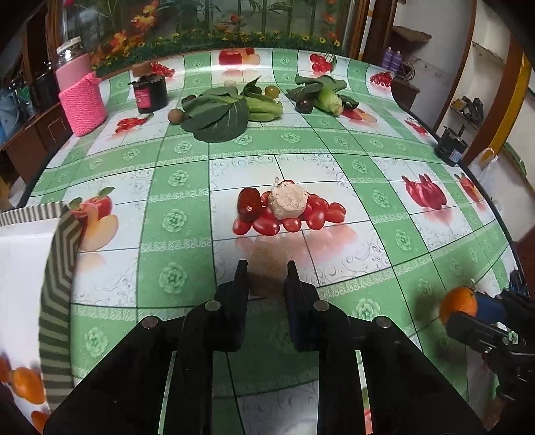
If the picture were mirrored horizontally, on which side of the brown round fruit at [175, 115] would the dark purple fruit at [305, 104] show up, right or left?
Left.
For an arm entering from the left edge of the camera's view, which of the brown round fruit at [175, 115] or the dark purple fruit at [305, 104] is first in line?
The brown round fruit.
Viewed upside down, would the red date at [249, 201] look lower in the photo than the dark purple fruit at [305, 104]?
No.
